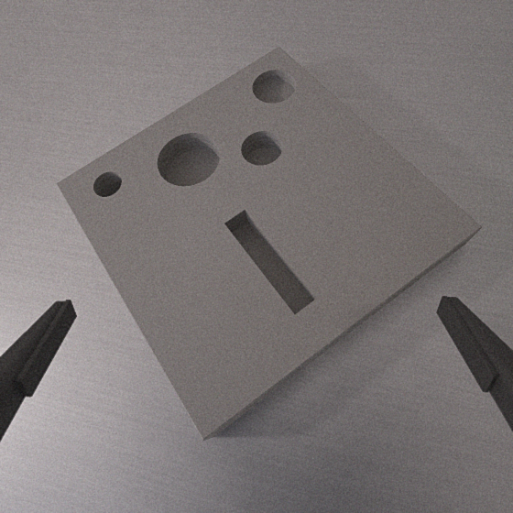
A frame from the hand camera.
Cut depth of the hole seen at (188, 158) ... 0.013 metres
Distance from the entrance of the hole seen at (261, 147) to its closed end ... 0.013 metres
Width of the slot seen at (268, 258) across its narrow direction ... 0.011 metres
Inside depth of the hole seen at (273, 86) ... 0.007 metres
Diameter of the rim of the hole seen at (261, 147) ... 0.020 metres
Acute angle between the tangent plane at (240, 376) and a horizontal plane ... 0°
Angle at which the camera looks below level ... 67°
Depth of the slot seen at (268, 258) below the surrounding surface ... 0.012 metres
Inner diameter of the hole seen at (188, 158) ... 0.031 metres
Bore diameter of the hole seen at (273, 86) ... 0.023 metres
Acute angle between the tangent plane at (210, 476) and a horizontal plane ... 0°
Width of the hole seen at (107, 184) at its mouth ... 0.014 metres
